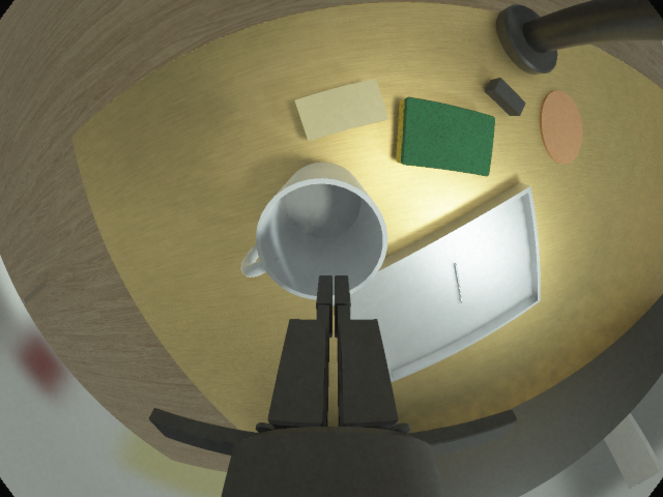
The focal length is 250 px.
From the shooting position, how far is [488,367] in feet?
1.23

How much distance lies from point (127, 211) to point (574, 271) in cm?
69.1

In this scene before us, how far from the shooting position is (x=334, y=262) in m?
0.20

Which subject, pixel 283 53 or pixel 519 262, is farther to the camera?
pixel 519 262

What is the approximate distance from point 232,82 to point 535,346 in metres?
0.65

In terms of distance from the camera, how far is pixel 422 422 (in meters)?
0.45

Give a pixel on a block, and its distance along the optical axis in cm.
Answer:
[341, 109], 17.8 cm

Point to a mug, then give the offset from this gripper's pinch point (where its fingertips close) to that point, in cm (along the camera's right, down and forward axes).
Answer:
[318, 232], offset (-1.4, -4.3, 10.2)

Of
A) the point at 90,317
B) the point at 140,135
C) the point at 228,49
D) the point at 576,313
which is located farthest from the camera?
the point at 90,317

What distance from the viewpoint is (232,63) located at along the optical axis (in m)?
0.18

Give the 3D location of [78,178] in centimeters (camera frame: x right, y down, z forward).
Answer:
(-158.2, -43.7, 94.6)

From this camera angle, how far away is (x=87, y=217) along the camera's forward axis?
105.7 centimetres

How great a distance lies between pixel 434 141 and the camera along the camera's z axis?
0.645ft

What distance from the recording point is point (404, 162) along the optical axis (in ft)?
0.67

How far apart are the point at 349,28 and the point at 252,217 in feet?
0.71

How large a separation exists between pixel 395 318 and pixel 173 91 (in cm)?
36.9

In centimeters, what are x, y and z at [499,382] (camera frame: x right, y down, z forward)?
(37.0, 29.5, 40.8)

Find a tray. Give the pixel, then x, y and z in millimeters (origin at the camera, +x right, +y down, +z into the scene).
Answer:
[431, 285], at (121, 44, 285)

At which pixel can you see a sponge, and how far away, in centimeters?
(444, 137), 19.5 centimeters

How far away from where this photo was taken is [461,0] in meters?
0.65

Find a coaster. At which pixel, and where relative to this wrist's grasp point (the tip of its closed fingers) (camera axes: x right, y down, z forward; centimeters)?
(560, 126), offset (29.1, -18.2, 4.6)

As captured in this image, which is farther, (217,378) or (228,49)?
(217,378)
